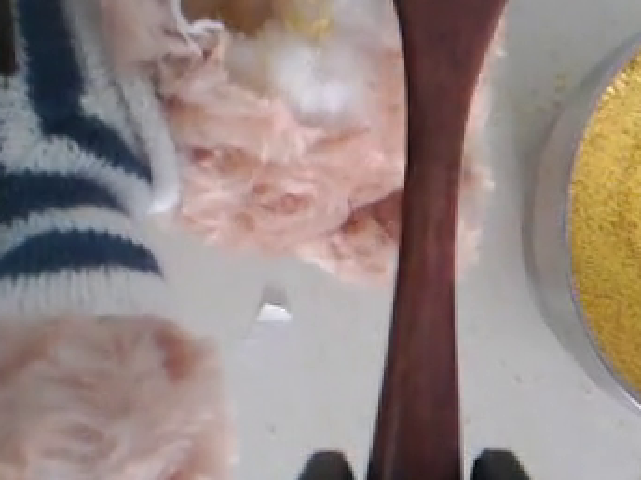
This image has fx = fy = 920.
(1) If you stretched a string from the point at (602, 127) straight to the point at (300, 173), how long would it be in m? Digits only.
Solution: 0.122
(2) If I'm looking through this camera, how far away is the point at (442, 425) in m? Digits only.
Solution: 0.100
(3) What's the distance from my viewpoint to the point at (349, 378) in m? Digits only.
Solution: 0.312
(4) How far is the point at (300, 173) from where the picture was taken in m? Digits only.
Solution: 0.203
(5) how far behind the point at (602, 127), depth-wise, is the point at (595, 23) in m? Digits only.
Solution: 0.060
